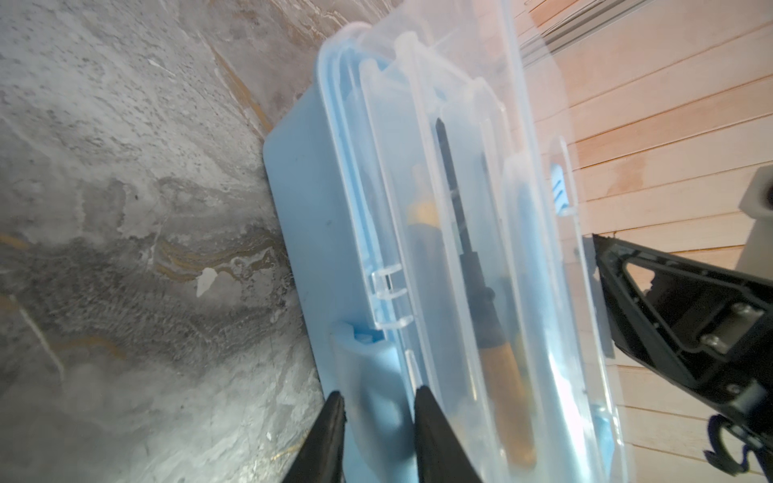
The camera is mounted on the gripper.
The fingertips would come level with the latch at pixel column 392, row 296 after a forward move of 2.0 centimetres.
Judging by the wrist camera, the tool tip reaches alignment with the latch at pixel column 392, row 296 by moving up.
